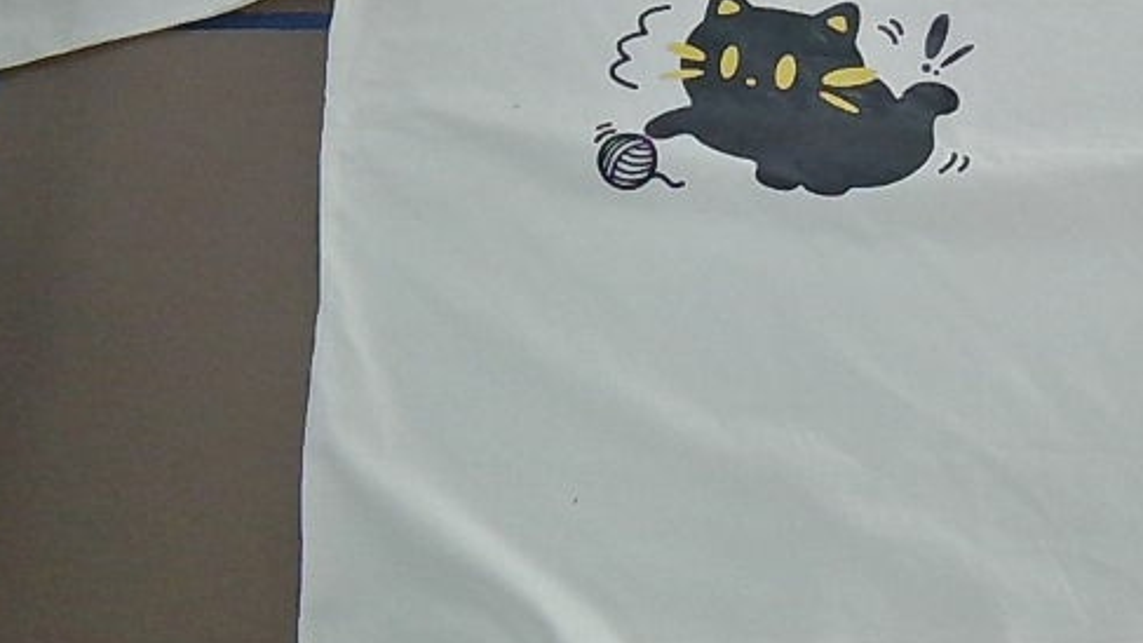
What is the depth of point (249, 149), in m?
0.868
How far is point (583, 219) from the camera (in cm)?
85.5
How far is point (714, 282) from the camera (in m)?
0.841
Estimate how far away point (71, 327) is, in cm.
82.9
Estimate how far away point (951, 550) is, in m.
0.790
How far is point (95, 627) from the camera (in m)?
0.785
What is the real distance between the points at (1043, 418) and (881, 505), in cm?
9.3
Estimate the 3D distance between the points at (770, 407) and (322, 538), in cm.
22.6
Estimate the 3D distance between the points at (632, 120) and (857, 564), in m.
0.257
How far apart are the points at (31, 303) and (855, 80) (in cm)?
44.0
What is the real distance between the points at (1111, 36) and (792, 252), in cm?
21.6
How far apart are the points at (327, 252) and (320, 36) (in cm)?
12.5
